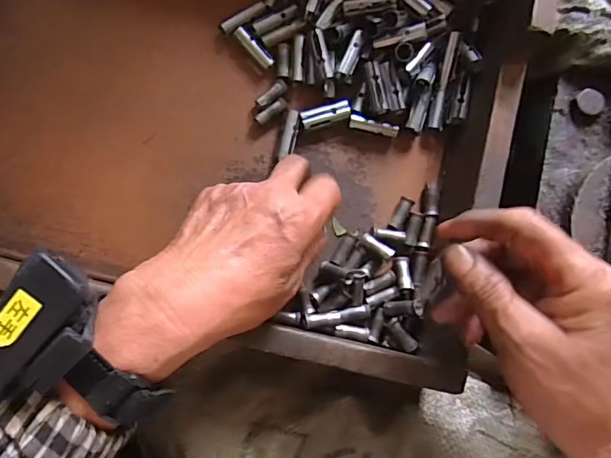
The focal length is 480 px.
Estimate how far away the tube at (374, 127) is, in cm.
35.9
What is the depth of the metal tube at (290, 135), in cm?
35.4
